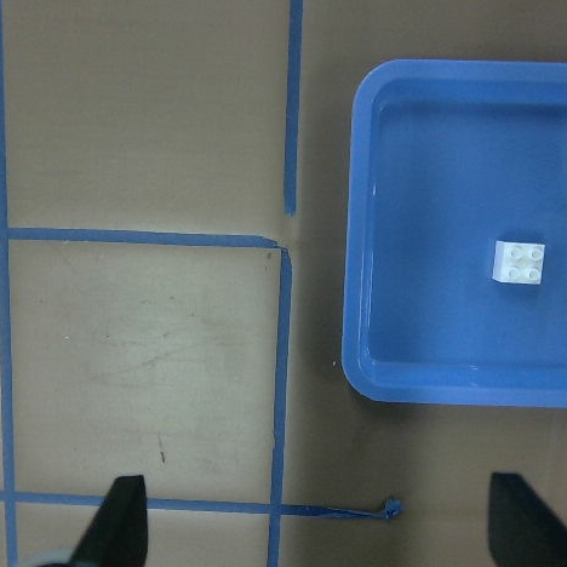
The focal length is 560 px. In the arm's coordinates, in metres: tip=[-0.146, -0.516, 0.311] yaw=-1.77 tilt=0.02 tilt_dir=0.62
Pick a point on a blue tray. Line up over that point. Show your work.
Blue tray: pixel (476, 154)
Where the gripper would land: (299, 308)
Gap right in the image ≈ 0.145 m
Gap up in the image ≈ 0.125 m
Image right, in the arm's axes = (cos(yaw), sin(yaw)) = (cos(-1.77), sin(-1.77)) = (-0.198, -0.980)
Image up, in the arm's axes = (-sin(yaw), cos(yaw)) = (0.980, -0.198)
Move = gap right * image right + gap up * image up = 0.145 * (-0.198, -0.980) + 0.125 * (0.980, -0.198) = (0.094, -0.167) m
Goal = tip + move = (-0.146, -0.516) + (0.094, -0.167) = (-0.052, -0.683) m
Length of the move = sqrt(0.094^2 + (-0.167)^2) = 0.192 m
Lined up before the move (within 0.02 m)? 0.192 >= 0.02, so no
